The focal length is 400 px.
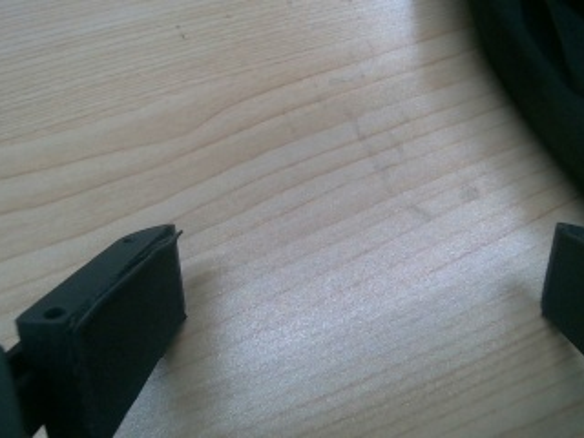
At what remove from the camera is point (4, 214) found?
117 millimetres

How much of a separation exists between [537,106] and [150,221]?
121 millimetres

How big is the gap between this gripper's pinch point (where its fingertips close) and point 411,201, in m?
0.02

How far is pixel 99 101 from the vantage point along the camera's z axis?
135 millimetres

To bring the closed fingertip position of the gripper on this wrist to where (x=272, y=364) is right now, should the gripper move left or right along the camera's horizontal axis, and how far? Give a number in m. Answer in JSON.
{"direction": "left", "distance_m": 0.023}

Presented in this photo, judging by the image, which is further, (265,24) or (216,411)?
(265,24)

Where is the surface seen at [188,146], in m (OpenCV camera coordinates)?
(-0.032, -0.022, 0.124)

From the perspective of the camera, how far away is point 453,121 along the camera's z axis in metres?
0.12

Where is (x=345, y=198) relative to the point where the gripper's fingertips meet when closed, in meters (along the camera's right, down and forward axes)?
(-0.003, -0.013, 0.002)

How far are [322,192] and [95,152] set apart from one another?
0.07 meters

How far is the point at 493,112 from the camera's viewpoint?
12.5cm

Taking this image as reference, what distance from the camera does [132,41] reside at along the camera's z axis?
14.7 centimetres

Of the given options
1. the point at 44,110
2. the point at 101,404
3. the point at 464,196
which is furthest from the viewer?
the point at 44,110

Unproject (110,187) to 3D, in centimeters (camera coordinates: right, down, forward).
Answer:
(-5.3, -0.9, 11.9)

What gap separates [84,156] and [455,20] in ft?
0.45

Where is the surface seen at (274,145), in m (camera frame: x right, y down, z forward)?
(-0.005, -0.023, 0.123)

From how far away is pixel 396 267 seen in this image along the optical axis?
0.339ft

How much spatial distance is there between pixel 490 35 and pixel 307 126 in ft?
0.23

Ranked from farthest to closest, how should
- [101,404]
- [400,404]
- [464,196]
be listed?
[464,196] > [400,404] > [101,404]

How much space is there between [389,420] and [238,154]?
83mm

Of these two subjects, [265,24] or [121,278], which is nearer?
[121,278]

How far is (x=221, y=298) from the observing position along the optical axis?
4.04 inches

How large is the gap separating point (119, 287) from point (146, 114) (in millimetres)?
82

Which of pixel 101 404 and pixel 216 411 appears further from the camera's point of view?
pixel 216 411

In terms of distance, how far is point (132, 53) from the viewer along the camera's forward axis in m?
0.14

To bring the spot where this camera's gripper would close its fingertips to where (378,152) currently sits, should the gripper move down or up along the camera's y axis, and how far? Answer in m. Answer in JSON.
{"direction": "up", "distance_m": 0.027}

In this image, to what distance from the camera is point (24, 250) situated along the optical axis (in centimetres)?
11.2
